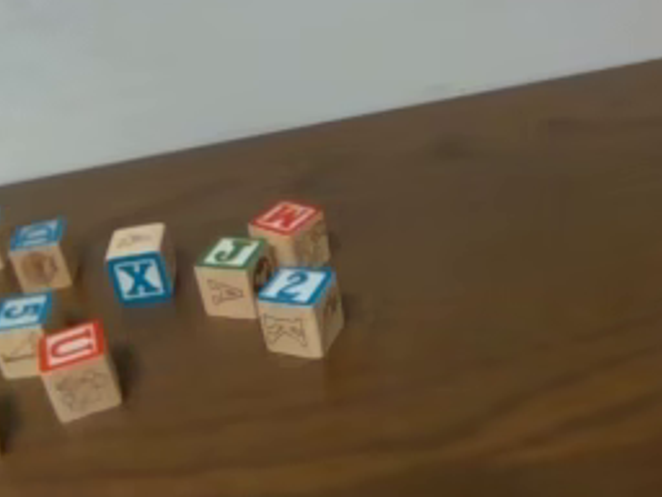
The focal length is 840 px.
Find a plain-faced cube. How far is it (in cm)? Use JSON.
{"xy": [301, 309], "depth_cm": 37.7}
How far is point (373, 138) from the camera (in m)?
0.578
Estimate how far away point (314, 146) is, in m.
0.589
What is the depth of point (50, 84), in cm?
60.5
